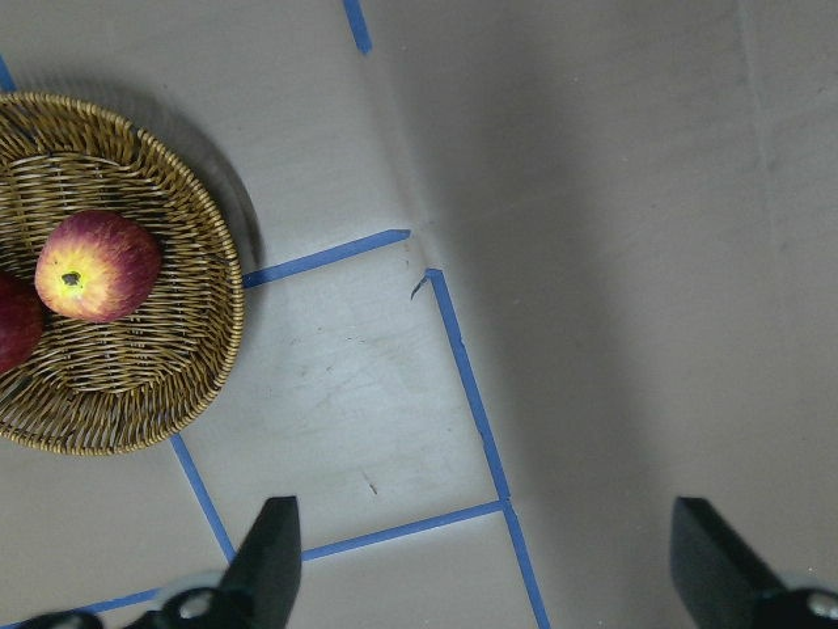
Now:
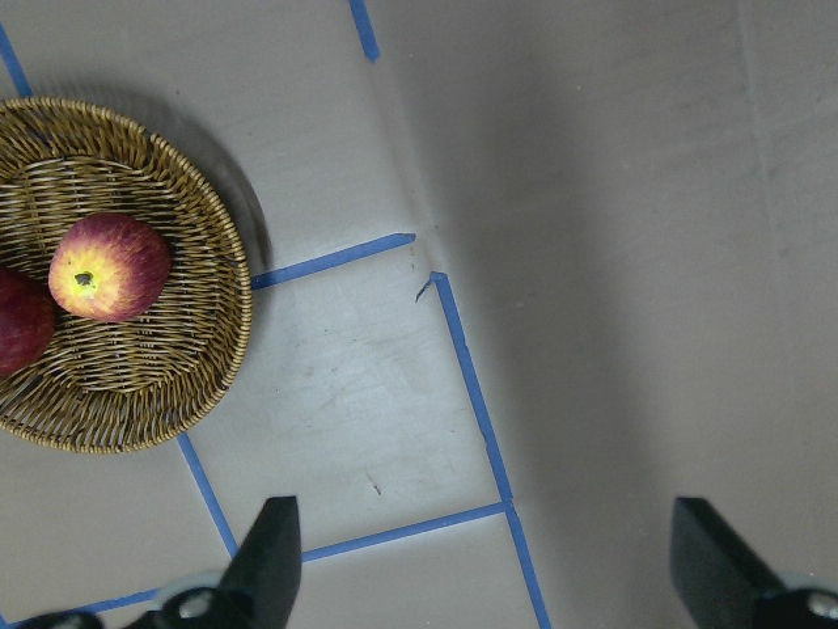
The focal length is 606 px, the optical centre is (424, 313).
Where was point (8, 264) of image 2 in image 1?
out of view
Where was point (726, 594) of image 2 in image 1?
on the gripper
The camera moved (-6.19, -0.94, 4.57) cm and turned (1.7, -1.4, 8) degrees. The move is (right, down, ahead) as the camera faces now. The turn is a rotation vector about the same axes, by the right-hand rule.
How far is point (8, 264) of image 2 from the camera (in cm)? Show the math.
Same point in image 1: out of view, so can't triangulate
Depth by eye ~ 37.4 cm
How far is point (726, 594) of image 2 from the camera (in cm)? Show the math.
Same point in image 1: it moves with the camera, so can't triangulate
Depth by eye ~ 11.8 cm
